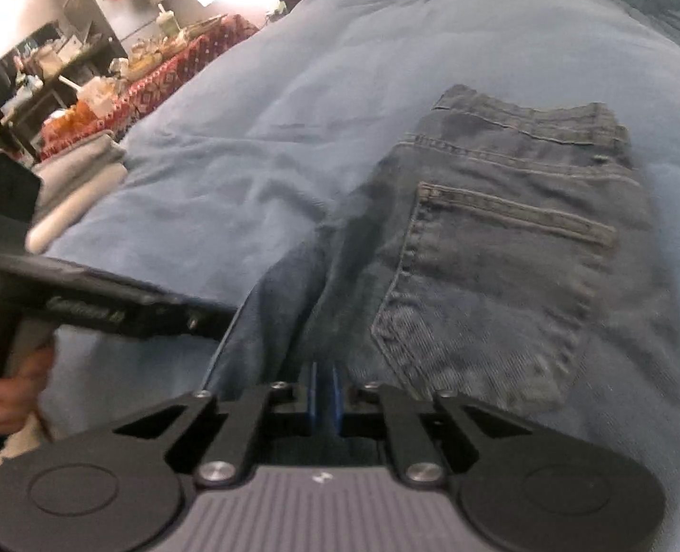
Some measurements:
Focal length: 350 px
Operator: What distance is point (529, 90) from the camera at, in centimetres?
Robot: 26.1 centimetres.
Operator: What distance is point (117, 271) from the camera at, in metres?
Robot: 0.257 metres.
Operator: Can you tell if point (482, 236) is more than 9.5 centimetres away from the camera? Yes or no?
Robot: Yes.
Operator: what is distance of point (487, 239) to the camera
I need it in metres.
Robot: 0.179 metres.
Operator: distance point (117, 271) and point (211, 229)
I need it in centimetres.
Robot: 9.1 centimetres.
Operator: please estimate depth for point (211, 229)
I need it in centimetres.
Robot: 28.3 centimetres.
